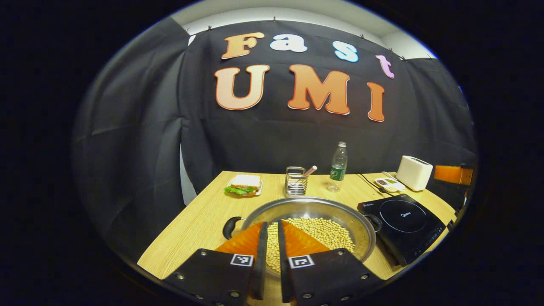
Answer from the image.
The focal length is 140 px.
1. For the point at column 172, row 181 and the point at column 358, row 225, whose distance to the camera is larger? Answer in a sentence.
The point at column 172, row 181 is further.
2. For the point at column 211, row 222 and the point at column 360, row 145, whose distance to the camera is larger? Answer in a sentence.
The point at column 360, row 145 is further.
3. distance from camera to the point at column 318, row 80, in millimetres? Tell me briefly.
Approximately 625 mm.
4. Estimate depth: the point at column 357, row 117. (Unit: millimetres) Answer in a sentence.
It's about 680 mm away.
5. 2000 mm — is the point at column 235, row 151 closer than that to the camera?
Yes
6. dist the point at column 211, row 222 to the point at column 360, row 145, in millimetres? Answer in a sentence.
The distance is about 891 mm.
